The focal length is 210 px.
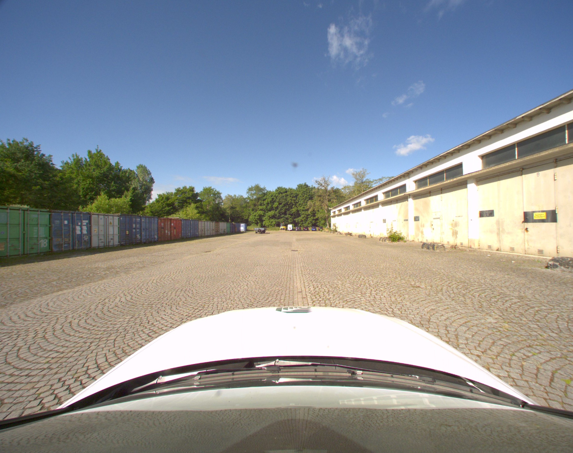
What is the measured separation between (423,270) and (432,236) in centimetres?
1022

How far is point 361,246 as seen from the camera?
15.0 meters

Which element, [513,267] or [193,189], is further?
[193,189]

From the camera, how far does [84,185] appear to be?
36.2 meters

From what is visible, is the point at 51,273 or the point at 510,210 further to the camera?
the point at 510,210

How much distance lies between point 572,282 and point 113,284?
11434mm

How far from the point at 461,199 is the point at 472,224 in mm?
1714

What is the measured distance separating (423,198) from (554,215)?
322 inches

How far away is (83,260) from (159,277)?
704cm

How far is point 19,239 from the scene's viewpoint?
11.0 m

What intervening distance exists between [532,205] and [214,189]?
267 feet

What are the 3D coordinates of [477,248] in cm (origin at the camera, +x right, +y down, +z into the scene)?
(984, 121, 1127)

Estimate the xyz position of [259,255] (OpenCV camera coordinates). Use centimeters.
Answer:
(-174, 165, 1190)

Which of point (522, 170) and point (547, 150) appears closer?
point (547, 150)

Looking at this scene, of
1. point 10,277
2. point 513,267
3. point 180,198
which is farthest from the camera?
point 180,198

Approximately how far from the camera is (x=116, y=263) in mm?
9838

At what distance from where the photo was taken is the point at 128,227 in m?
18.5

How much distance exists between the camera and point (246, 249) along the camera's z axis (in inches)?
603

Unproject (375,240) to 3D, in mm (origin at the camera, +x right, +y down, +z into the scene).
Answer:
(8133, 1387, 20405)

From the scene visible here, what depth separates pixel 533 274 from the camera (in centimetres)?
570

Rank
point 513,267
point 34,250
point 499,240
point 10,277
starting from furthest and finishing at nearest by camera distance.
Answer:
point 34,250
point 499,240
point 10,277
point 513,267

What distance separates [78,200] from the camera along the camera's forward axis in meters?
30.8

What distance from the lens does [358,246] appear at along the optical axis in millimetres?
14834
